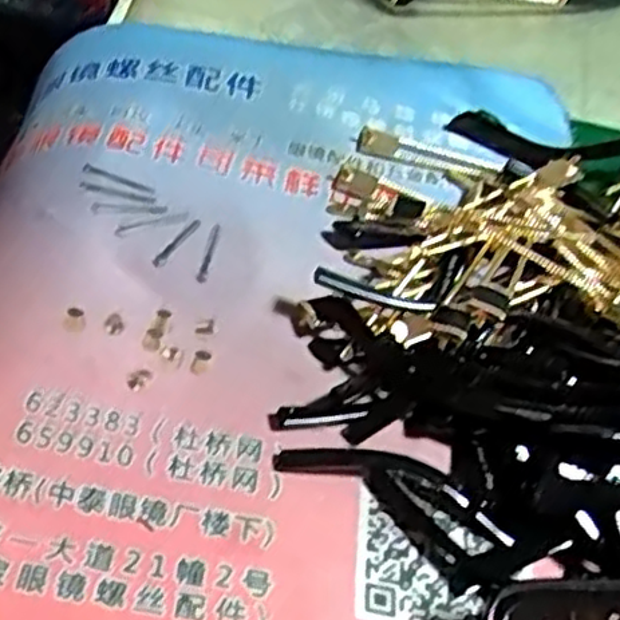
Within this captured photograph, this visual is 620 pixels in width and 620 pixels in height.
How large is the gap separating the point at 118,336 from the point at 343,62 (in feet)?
0.518

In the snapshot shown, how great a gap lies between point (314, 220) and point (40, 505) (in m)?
0.137

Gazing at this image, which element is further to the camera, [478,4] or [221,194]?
[478,4]

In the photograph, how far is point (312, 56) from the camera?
1.138 feet

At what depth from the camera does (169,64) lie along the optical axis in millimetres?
326

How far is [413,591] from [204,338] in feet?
0.315

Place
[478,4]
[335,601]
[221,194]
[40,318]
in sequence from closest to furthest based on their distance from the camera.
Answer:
[335,601], [40,318], [221,194], [478,4]

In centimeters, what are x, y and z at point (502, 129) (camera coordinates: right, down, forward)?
(7.0, -6.7, 34.1)

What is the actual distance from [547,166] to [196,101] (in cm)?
12.9

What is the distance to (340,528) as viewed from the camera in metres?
0.237

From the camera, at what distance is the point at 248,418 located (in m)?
0.252

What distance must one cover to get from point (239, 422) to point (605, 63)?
0.933 ft

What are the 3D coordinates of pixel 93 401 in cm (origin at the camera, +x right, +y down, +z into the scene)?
(-6.4, 2.7, 24.1)

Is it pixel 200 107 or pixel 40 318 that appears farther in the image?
pixel 200 107

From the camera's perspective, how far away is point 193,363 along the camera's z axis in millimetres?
259

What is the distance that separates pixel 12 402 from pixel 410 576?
4.79 inches

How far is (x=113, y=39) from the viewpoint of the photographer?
34.2 cm

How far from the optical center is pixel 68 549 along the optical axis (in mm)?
216

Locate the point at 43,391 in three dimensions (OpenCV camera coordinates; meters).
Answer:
(-0.078, 0.024, 0.238)

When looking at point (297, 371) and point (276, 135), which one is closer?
point (297, 371)

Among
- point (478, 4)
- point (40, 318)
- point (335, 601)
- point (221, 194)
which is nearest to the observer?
point (335, 601)

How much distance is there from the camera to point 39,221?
0.890 ft

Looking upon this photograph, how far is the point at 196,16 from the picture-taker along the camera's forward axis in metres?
0.356
